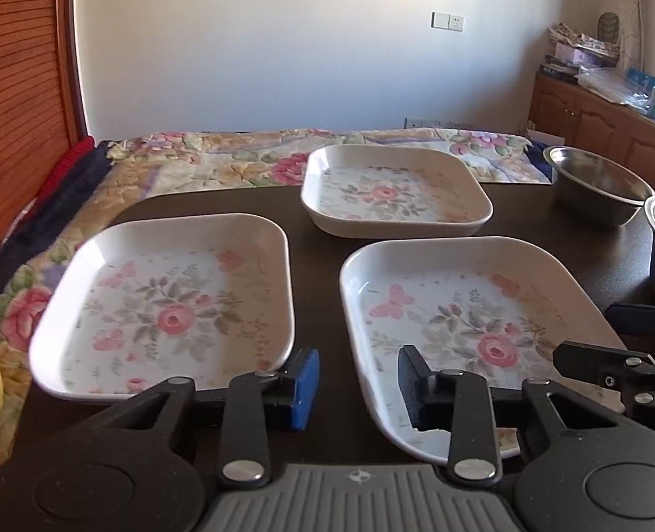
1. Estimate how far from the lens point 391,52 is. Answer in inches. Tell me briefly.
Estimated at 66.1 inches.
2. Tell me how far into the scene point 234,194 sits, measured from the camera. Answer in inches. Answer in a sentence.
I'd estimate 12.8 inches.
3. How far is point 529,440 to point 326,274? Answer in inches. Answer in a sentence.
My estimate is 6.9 inches.
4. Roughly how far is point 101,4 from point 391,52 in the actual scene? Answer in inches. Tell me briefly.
Roughly 58.0 inches in a straight line.
